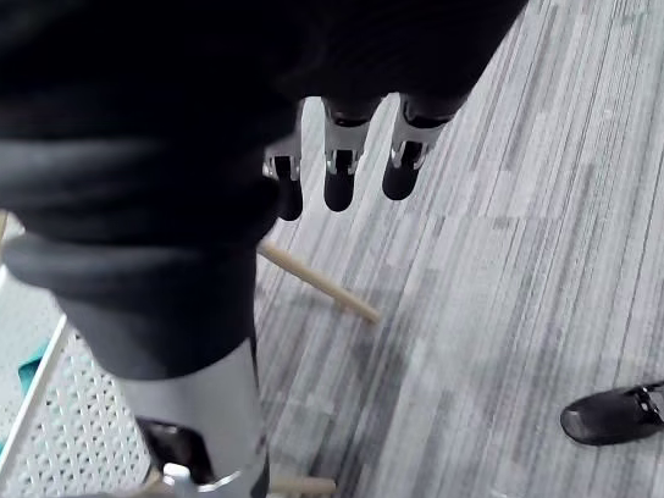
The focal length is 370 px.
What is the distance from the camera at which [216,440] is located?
6.4 centimetres

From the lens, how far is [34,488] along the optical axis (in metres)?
0.29

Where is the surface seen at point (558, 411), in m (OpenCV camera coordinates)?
(0.337, 0.243, 0.543)

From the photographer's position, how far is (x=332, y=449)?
69.7cm

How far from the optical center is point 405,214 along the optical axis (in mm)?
844

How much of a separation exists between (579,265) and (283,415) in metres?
0.64

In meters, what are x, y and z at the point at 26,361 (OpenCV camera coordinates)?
(-0.373, 0.138, 0.443)

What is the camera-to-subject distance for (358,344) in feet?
2.51

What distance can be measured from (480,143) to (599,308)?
41.4 centimetres

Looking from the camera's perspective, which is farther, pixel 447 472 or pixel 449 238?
pixel 449 238

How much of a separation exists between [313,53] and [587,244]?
0.71m

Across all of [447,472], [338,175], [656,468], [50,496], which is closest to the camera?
[338,175]

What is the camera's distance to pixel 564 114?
741 mm

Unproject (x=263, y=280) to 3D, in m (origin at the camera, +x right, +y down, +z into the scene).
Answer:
(-0.189, 0.085, 1.005)

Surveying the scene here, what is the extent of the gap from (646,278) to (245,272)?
0.70 meters

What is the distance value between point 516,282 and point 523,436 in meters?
0.25

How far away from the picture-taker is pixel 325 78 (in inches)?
2.66

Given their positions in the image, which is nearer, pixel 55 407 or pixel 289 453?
pixel 55 407

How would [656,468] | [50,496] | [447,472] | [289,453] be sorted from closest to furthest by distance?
[50,496] < [656,468] < [447,472] < [289,453]

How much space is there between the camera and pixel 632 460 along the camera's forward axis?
0.48 metres

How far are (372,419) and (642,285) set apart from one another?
0.49 metres

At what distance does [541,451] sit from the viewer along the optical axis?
1.753 ft

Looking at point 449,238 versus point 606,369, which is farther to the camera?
point 449,238
